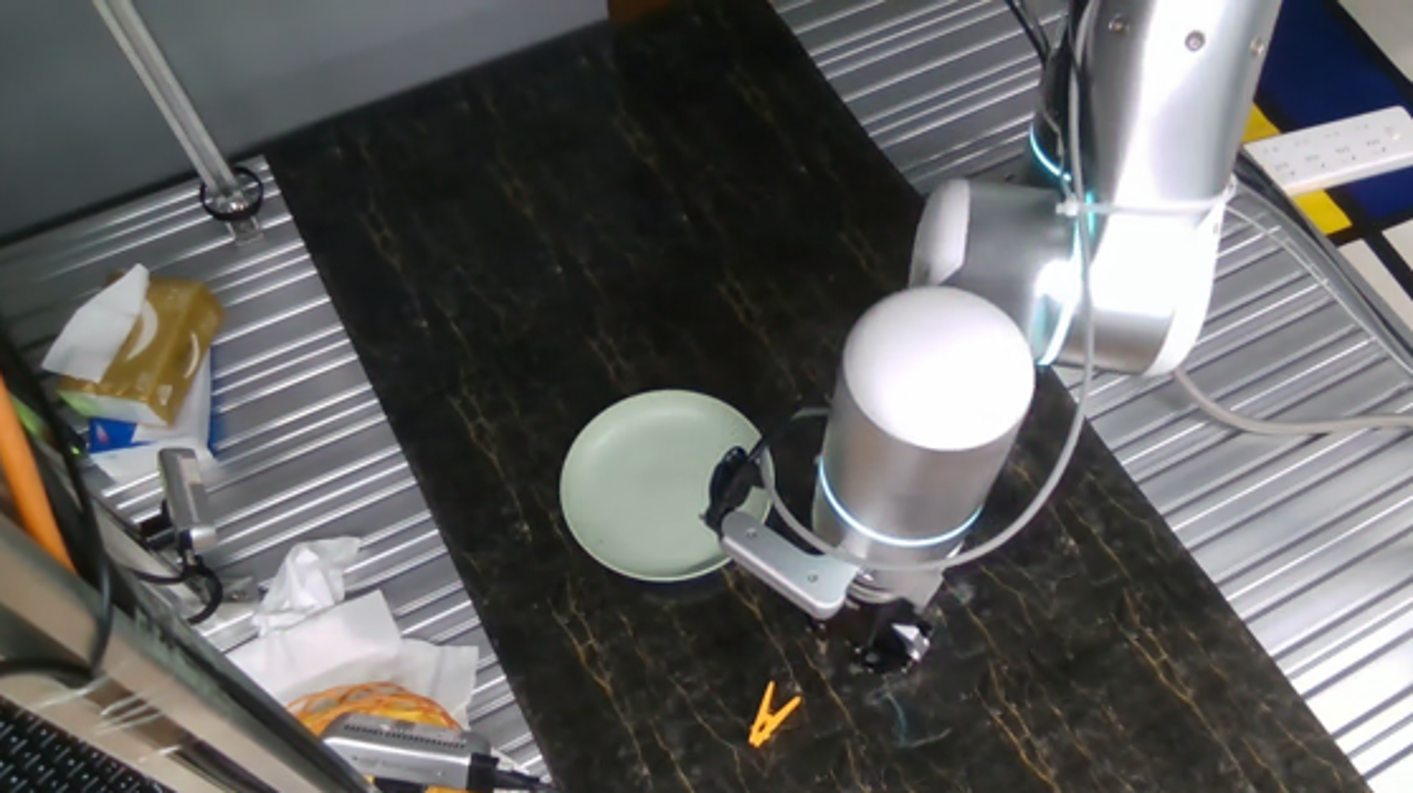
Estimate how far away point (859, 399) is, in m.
0.562
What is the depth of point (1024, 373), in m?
0.535
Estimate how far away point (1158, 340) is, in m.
0.651
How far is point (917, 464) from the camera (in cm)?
57.4
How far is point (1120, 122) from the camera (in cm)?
60.8
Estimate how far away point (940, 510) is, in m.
0.617
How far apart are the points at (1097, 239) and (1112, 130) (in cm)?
5.8
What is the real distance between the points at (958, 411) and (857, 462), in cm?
8.7
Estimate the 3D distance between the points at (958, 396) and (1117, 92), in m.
0.200
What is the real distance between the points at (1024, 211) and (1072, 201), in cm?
3.5
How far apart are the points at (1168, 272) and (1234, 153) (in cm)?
7.0
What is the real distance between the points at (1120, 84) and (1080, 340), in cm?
13.8
